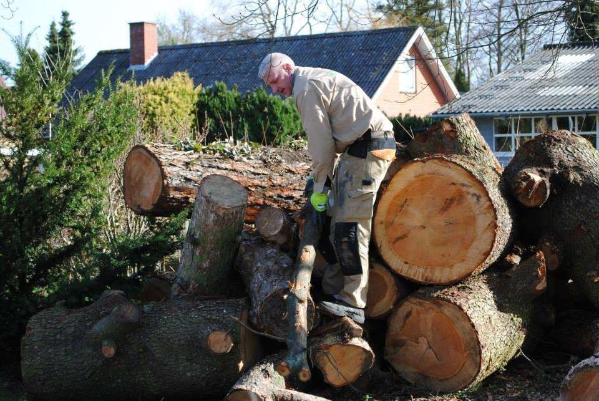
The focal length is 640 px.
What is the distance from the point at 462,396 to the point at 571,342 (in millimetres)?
1105

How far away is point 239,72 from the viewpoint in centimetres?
2394

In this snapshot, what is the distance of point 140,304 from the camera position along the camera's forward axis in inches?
192

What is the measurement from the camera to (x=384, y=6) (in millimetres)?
5504

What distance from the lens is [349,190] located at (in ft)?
14.4

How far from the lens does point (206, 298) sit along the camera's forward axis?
4.65m

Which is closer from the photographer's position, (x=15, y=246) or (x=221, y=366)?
(x=221, y=366)

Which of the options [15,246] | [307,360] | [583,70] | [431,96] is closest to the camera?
[307,360]

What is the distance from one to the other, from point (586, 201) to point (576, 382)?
1.58 meters

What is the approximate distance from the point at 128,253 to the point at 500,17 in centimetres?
430

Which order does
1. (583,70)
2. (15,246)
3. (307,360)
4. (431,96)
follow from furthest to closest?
(431,96) → (583,70) → (15,246) → (307,360)

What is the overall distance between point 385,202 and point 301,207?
116 cm

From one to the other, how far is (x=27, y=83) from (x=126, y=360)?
2.63m

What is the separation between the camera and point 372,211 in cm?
439

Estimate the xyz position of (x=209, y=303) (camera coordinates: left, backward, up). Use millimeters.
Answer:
(619, -4445, -712)

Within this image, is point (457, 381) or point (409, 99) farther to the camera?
point (409, 99)

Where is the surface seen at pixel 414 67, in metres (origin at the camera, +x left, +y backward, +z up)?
(-0.97, -5.43, 1.12)

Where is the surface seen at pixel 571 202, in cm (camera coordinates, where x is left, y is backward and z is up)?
(-194, -459, -2)

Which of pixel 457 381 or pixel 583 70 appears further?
pixel 583 70

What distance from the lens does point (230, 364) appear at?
4207mm

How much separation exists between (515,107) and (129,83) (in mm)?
16227

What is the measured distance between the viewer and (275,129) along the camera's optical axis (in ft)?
46.6

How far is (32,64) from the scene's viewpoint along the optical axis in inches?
219
